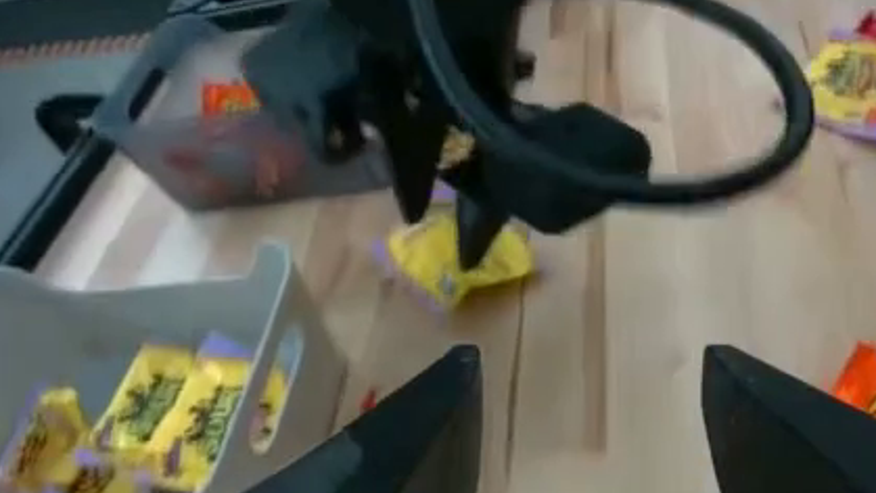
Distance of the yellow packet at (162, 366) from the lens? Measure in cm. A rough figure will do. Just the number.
35

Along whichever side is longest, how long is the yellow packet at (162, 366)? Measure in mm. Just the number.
59

